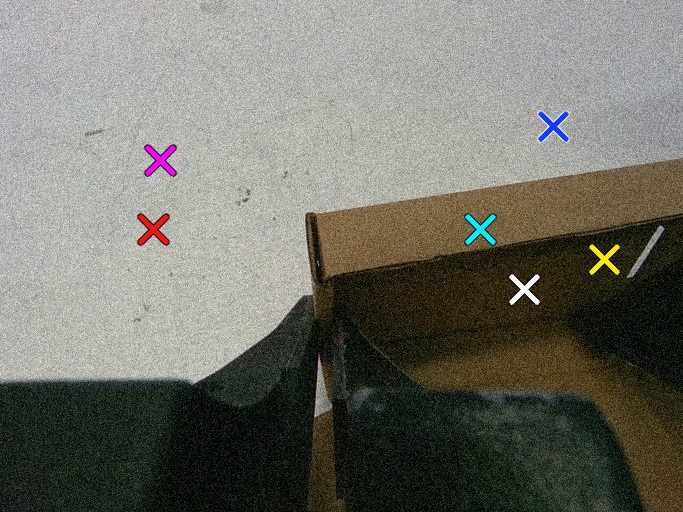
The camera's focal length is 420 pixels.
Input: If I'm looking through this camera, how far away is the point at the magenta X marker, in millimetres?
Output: Roughly 242 mm from the viewpoint.
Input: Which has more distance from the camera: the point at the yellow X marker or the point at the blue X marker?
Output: The point at the blue X marker lies farther out.
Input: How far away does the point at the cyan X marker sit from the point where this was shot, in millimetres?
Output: Its depth is about 114 mm.
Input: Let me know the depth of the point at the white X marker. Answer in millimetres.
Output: 157 mm.
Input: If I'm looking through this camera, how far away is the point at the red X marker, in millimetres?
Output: Maybe 221 mm.
